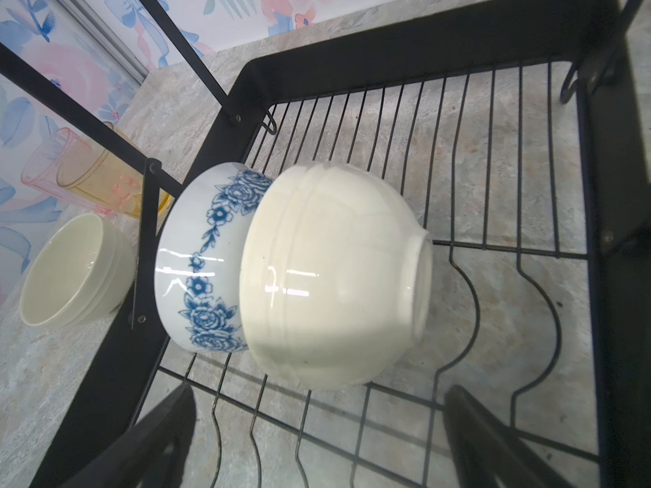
The scene depth at the blue bowl at (199, 261) is 13 cm.
Along the camera's viewing axis, the white bowl at (330, 275) is 10 cm out.
From where the picture was taken, the rack at (415, 46) is about 23 cm away.
